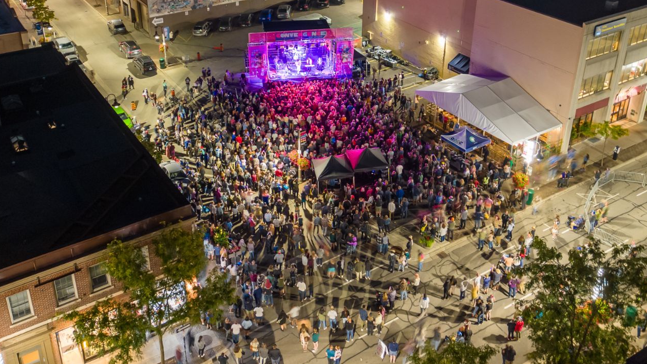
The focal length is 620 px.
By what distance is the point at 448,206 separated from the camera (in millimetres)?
36796

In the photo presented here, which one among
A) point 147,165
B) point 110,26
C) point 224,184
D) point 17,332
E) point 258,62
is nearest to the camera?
point 17,332

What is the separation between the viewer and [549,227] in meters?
36.5

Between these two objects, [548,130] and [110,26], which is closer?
[548,130]

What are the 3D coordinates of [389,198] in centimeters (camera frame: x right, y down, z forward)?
(399, 102, 3716)

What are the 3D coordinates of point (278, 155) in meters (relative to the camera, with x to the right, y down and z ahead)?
(-3.02, -1.74, 41.12)

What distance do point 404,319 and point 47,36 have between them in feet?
167

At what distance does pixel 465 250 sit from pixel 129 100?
3164cm

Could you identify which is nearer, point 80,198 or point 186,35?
point 80,198

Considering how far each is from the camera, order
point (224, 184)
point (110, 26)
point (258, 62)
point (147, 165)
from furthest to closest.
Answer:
point (110, 26)
point (258, 62)
point (224, 184)
point (147, 165)

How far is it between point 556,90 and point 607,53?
4.33 metres

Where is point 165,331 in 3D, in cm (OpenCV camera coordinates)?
(-711, 675, 2787)

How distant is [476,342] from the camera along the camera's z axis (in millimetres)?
28834

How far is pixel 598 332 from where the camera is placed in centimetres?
2058

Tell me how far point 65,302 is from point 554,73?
34.1 m

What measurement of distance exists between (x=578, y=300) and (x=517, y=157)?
22.5m

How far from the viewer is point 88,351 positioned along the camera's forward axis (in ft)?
89.9

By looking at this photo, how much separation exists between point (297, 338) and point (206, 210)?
1073cm

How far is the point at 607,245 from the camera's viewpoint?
3491cm

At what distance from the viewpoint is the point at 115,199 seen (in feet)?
89.1

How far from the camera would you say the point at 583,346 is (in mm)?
20865

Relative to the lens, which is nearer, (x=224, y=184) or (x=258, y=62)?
(x=224, y=184)

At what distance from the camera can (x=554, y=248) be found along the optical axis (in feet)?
72.3
